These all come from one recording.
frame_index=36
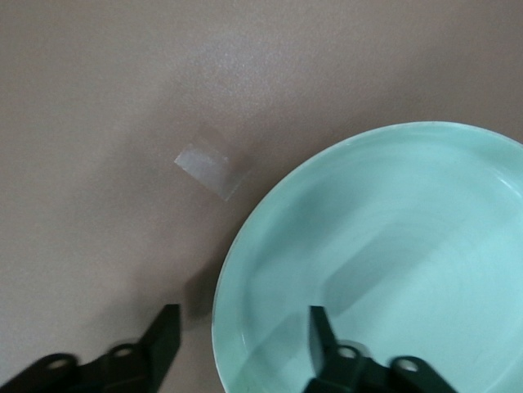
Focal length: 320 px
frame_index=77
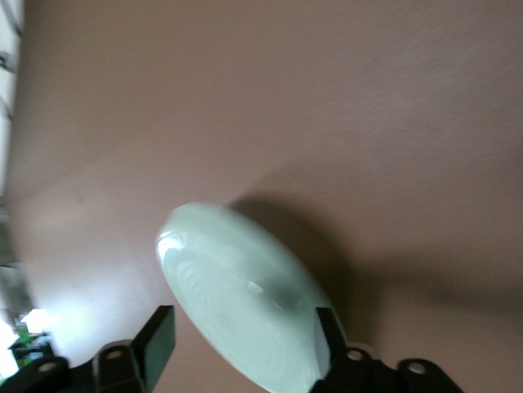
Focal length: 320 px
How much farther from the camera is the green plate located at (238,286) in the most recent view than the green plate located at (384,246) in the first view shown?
5.7 centimetres
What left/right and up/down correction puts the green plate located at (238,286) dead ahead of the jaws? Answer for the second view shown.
0.7 centimetres left and 0.1 centimetres up
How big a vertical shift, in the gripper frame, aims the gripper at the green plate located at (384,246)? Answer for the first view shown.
4.1 centimetres up
